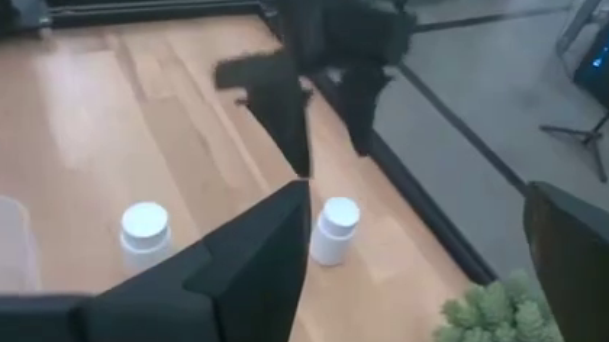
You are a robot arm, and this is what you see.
Not the length, the width: how wide is the white cap at pixel column 145, row 229, in cm?
Answer:
3.7
